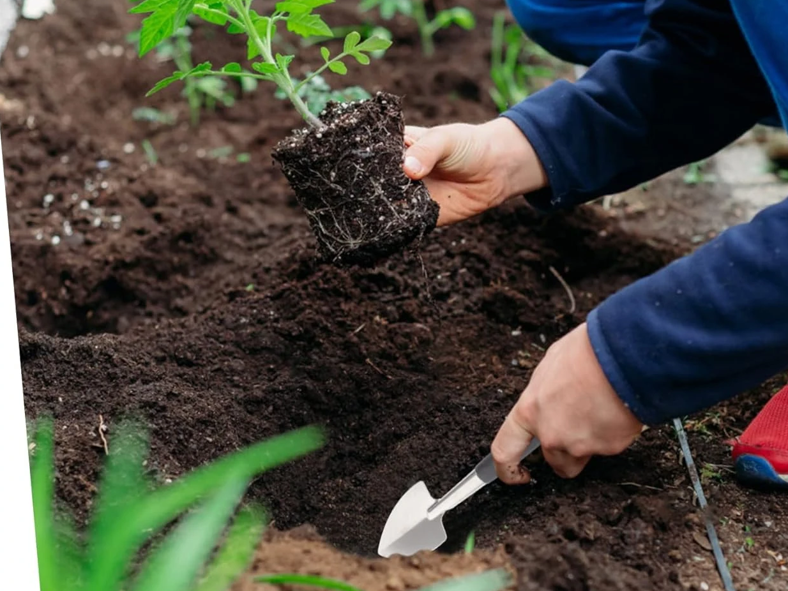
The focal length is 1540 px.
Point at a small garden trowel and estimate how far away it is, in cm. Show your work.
Pixel: (430, 511)
Opposite edges: (378, 551), (535, 438)
Size in the image = √((535 − 378)² + (551 − 438)²) = 193 px
Real size ≈ 13.8 cm
Depth = focal length × real size / size in the image = 1540 × 13.8 / 193 = 110.1 cm
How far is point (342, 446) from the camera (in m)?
1.187
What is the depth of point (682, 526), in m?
1.074
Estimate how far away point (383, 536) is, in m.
1.097
